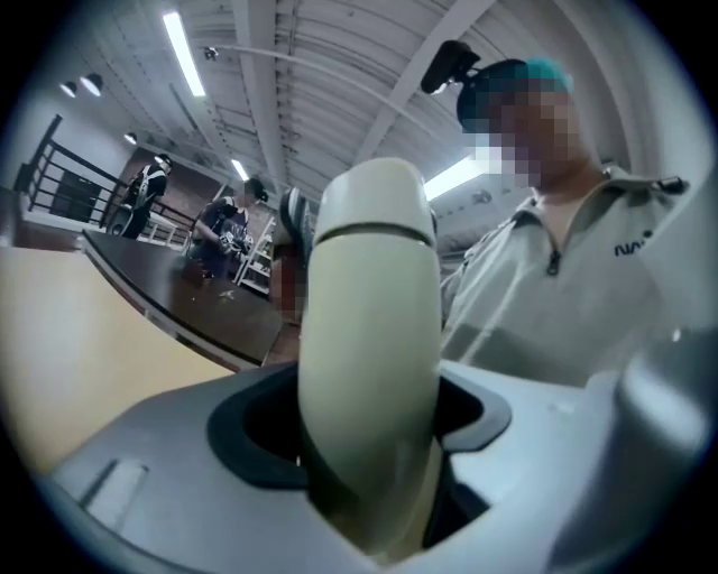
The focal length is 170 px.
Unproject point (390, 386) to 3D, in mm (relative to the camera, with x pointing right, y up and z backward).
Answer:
(12, -41, -60)

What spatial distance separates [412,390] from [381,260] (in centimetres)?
5.5

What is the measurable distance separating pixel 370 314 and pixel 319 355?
0.027 metres

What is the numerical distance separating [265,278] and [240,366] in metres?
3.771

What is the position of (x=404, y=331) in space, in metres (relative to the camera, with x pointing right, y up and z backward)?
(0.016, -0.018, -0.060)

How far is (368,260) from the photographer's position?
0.199ft

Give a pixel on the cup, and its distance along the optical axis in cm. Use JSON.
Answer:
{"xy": [369, 369], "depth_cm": 5.9}

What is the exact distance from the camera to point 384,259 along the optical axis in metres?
0.061

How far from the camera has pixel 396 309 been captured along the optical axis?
61mm

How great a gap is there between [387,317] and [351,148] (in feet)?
8.516

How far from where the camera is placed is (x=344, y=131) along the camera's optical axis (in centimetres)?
166.6

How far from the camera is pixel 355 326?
6.0cm

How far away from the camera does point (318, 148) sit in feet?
6.910

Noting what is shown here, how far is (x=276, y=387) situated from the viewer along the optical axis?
0.215 ft

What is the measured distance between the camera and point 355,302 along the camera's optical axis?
0.200ft
